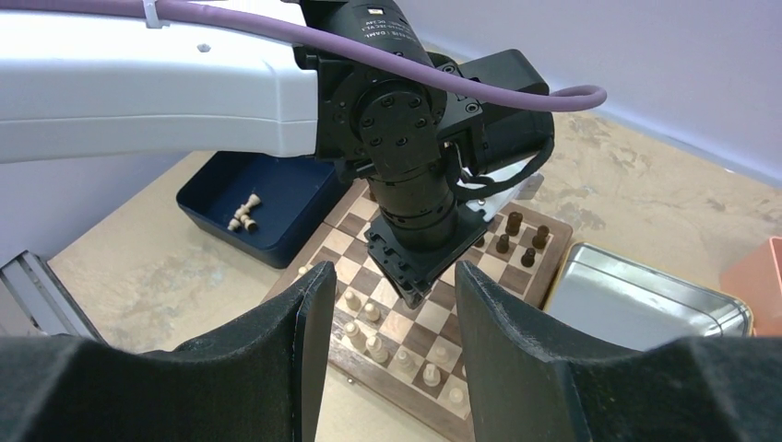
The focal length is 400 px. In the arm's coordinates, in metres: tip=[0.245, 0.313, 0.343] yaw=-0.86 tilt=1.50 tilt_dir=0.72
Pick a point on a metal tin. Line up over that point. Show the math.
Metal tin: at (637, 298)
Spot straight below the gripper: (431, 415)
Offset right in the image ≈ 0.246 m
Offset up in the image ≈ 0.122 m
Image right, in the arm's axes = (cos(yaw), sin(yaw)) = (cos(-0.86), sin(-0.86)) = (0.652, -0.758)
Image up, in the arm's axes = (-sin(yaw), cos(yaw)) = (0.758, 0.652)
Move = offset right × image right + offset up × image up = 0.246 × (0.652, -0.758) + 0.122 × (0.758, 0.652) = (0.253, -0.107) m
New position = tip + move = (0.245, 0.313) + (0.253, -0.107) = (0.498, 0.206) m
Length of the move = √(0.253² + (-0.107)²) = 0.275 m
Lined up to begin with (within 0.02 m)? 0.275 ≥ 0.02, so no
